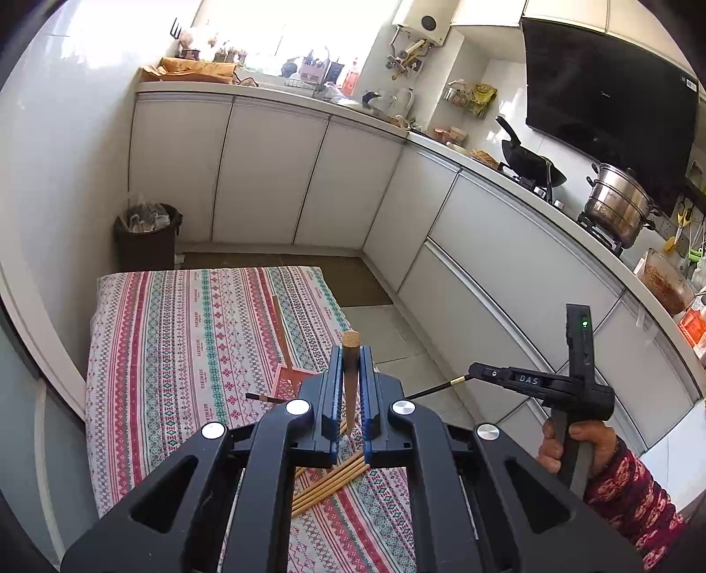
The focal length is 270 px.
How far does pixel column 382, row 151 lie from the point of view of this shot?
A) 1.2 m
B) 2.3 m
A) 1.2 m
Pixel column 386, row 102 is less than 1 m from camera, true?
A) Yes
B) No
B) No
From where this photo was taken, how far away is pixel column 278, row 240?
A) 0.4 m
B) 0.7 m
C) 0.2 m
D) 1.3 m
D) 1.3 m
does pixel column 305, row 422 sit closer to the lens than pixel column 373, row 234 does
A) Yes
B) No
A) Yes
